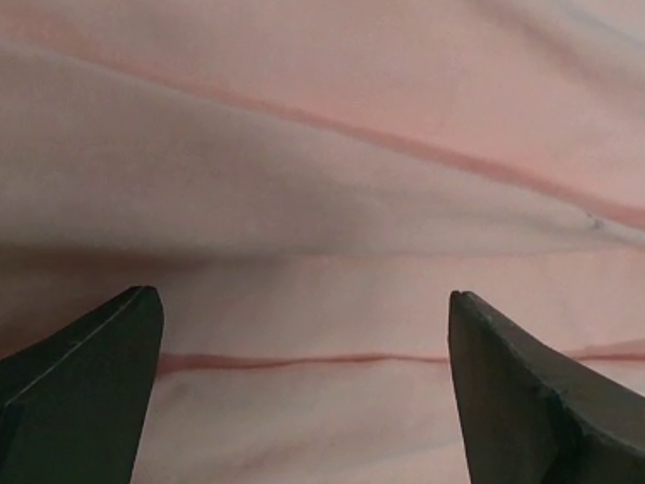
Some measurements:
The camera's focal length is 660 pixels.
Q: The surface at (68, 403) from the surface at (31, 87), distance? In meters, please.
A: 0.067 meters
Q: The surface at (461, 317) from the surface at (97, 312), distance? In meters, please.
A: 0.071 meters
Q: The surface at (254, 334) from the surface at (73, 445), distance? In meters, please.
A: 0.079 meters
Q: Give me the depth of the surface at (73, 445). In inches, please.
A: 4.0 inches
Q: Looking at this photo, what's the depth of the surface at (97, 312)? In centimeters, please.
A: 12.8 centimeters
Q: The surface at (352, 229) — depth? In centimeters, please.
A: 18.3 centimeters
